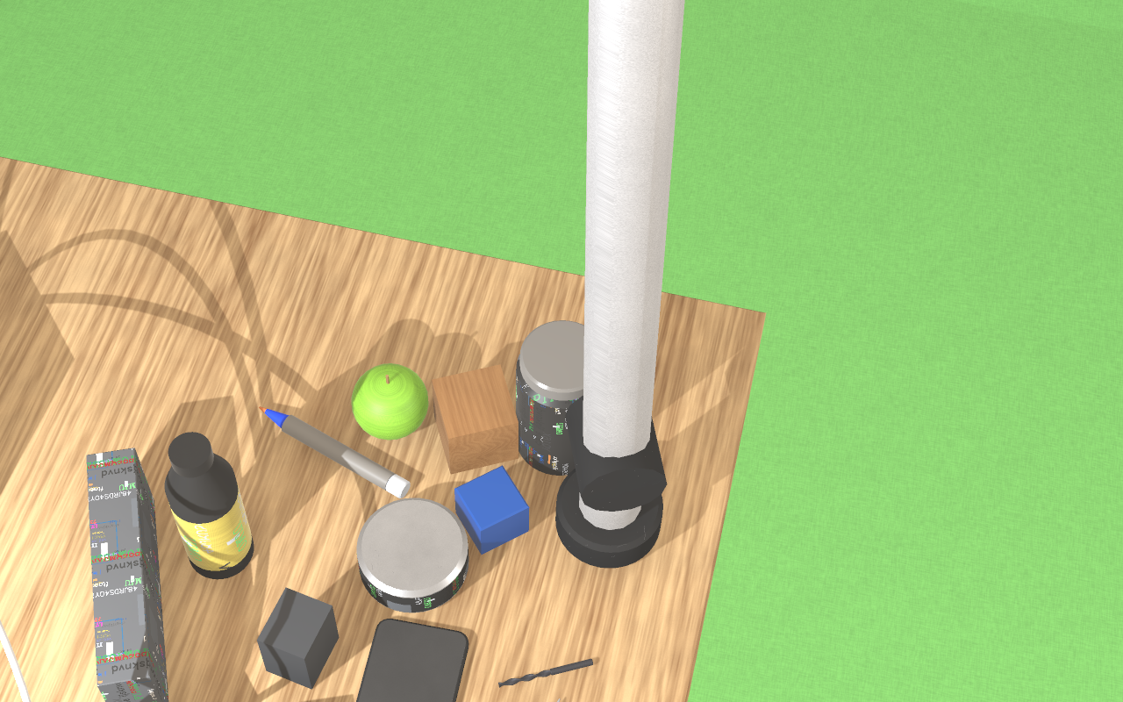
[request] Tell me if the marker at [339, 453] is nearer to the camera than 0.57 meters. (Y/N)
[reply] N
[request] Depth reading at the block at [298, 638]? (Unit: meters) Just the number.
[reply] 1.21
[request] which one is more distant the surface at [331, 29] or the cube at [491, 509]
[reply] surface at [331, 29]
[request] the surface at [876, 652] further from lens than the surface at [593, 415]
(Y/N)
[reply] Y
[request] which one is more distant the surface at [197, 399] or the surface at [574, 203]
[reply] surface at [574, 203]
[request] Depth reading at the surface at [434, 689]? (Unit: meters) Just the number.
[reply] 1.24
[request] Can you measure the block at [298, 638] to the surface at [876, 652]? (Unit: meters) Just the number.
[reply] 1.04
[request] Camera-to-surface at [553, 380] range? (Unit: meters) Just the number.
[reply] 1.25
